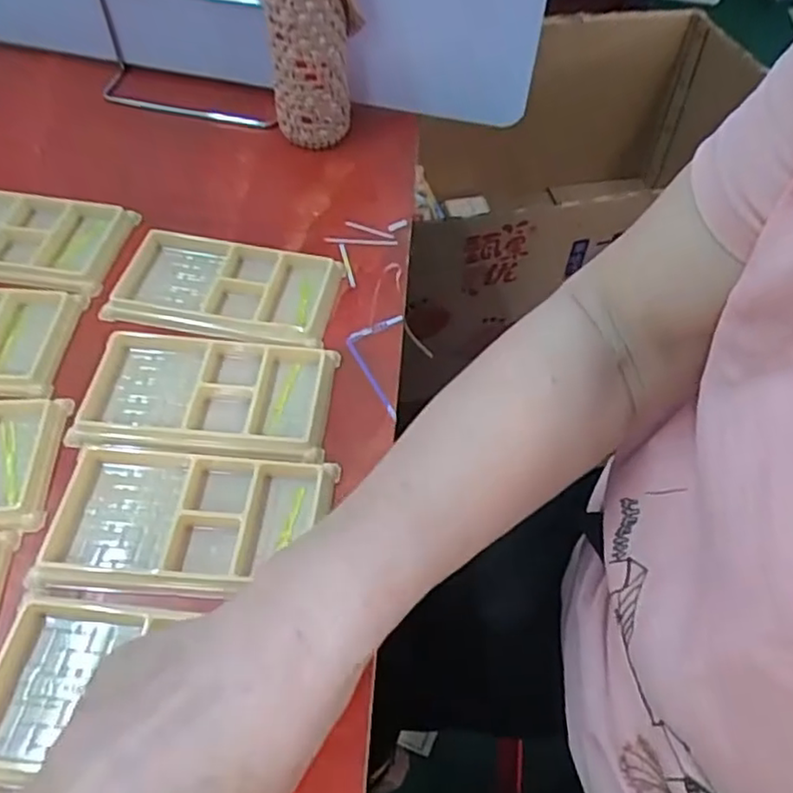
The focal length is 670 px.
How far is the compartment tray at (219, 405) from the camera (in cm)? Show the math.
Opposite edges: (88, 388), (329, 403)
Physical size ≈ 14.2 cm
Apparent size = sqrt((329 - 88)^2 + (403 - 388)^2) = 241 px
Distance = focal length * physical size / apparent size = 670 * 14.2 / 241 = 39.5 cm
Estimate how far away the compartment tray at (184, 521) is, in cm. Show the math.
Opposite edges: (58, 507), (322, 517)
Physical size ≈ 13.8 cm
Apparent size = sqrt((322 - 58)^2 + (517 - 507)^2) = 264 px
Distance = focal length * physical size / apparent size = 670 * 13.8 / 264 = 35.0 cm
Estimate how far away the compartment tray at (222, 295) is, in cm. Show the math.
Opposite edges: (120, 275), (334, 306)
Physical size ≈ 14.2 cm
Apparent size = sqrt((334 - 120)^2 + (306 - 275)^2) = 216 px
Distance = focal length * physical size / apparent size = 670 * 14.2 / 216 = 44.0 cm
